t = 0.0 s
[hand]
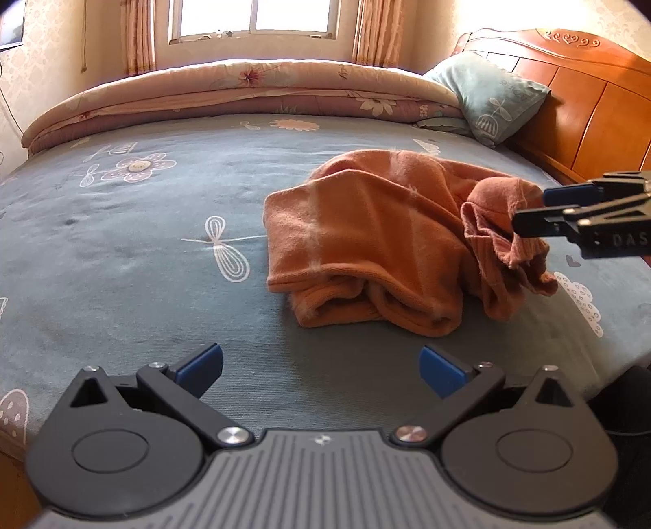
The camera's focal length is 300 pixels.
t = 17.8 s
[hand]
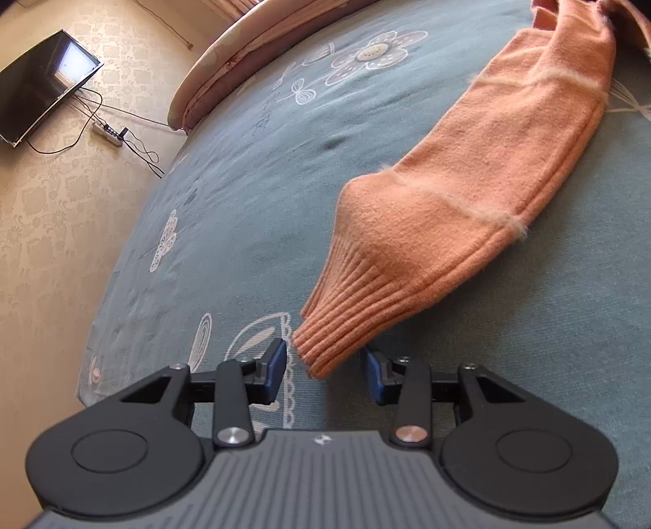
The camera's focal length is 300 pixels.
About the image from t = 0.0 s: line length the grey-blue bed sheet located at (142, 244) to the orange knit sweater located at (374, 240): 29.0 centimeters.
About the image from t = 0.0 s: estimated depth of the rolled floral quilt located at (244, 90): 89.4 centimeters.
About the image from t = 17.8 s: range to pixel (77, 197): 100.6 centimeters.
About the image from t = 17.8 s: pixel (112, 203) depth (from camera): 116.2 centimeters.
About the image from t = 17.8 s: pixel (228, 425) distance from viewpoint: 6.4 centimeters.
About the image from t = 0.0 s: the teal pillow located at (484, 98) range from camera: 92.1 centimeters.
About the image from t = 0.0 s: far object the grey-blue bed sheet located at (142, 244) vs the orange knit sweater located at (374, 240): The grey-blue bed sheet.
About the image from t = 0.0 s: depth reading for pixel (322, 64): 90.2 centimeters.
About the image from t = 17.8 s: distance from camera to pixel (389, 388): 9.6 centimeters.
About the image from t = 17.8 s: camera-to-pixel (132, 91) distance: 128.5 centimeters.
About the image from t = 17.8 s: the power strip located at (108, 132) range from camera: 113.1 centimeters.
